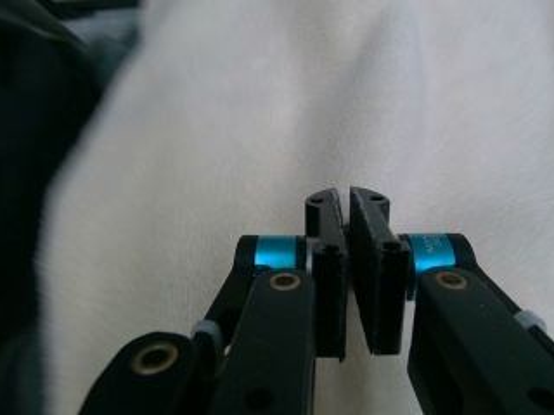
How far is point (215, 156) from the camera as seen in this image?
0.184 m

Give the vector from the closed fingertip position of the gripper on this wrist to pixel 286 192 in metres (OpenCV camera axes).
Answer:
(-0.013, -0.013, 0.056)

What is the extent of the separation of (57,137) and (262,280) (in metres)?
0.204

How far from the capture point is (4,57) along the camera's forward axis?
0.767 feet

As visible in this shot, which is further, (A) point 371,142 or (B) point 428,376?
(A) point 371,142

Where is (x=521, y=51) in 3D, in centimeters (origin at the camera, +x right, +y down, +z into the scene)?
(13.2, -8.4, 19.2)

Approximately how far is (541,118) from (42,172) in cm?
25.7

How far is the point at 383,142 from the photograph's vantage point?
170 millimetres

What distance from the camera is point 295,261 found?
0.085 m

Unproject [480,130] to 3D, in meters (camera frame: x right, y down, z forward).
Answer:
(0.096, -0.036, 0.170)

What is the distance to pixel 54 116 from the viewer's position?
0.750ft

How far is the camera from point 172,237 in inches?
6.60

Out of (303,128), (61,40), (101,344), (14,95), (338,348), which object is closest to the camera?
(338,348)

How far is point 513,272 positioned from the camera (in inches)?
5.32

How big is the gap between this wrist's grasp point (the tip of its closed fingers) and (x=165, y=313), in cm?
7.6

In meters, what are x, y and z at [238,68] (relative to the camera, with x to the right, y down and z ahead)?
(-0.021, -0.077, 0.210)

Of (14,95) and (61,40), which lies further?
(61,40)

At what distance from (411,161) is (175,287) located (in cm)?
11.4

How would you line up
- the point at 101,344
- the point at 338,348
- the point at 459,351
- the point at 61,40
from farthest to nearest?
the point at 61,40 > the point at 101,344 > the point at 338,348 > the point at 459,351

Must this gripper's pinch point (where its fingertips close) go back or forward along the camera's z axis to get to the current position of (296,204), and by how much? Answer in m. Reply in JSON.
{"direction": "forward", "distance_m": 0.052}

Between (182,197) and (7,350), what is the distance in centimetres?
11.8

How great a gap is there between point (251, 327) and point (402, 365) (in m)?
0.067

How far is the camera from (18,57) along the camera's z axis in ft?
0.782

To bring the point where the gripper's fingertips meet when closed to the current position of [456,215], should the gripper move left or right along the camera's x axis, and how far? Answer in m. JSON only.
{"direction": "right", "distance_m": 0.057}

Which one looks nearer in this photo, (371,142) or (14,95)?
(371,142)

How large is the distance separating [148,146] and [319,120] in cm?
8.8

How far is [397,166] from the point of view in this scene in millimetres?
165
